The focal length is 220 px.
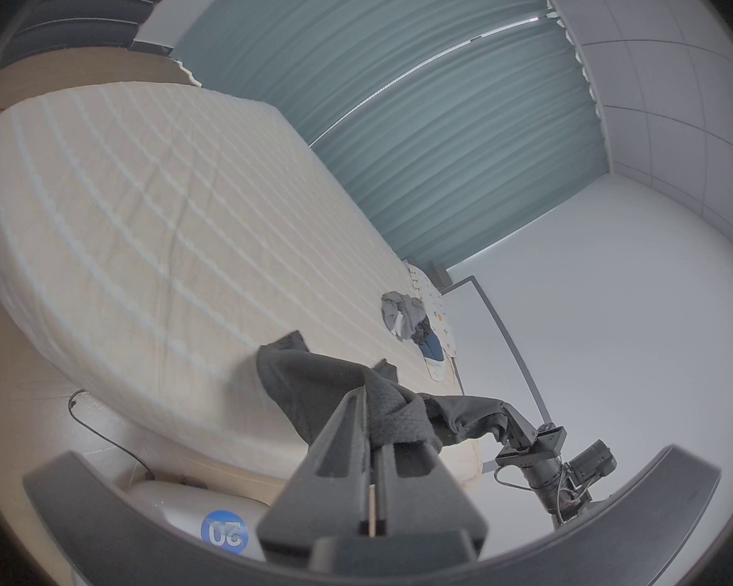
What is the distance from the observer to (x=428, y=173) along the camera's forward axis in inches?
60.94

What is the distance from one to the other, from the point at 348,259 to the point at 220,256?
528mm

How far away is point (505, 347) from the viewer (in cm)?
125.4

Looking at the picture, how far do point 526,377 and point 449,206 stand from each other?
1443 mm

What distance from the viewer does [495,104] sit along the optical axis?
1.141 metres

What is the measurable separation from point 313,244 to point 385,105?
1357 millimetres

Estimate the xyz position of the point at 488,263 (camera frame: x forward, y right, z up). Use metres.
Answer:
(1.825, 1.132, 0.262)

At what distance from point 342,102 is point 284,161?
953mm

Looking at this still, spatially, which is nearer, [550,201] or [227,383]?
[227,383]

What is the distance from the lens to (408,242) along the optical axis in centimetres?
196.9

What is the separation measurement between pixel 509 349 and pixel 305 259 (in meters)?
1.351

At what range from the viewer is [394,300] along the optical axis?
3.025 ft

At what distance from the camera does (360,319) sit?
2.245ft

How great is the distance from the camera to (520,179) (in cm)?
151.3

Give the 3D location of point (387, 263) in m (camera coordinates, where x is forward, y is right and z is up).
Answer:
(1.317, 0.130, 0.182)

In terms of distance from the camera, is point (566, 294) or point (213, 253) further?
point (566, 294)

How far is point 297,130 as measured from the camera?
1.333m

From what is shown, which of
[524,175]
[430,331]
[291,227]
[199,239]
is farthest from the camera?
[524,175]

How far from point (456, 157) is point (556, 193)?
1.160 m

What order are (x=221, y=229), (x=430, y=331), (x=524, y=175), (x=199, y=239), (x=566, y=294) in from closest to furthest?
1. (x=199, y=239)
2. (x=221, y=229)
3. (x=430, y=331)
4. (x=566, y=294)
5. (x=524, y=175)

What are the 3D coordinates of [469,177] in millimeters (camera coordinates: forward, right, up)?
(1549, 863, 954)

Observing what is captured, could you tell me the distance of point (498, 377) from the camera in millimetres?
1163
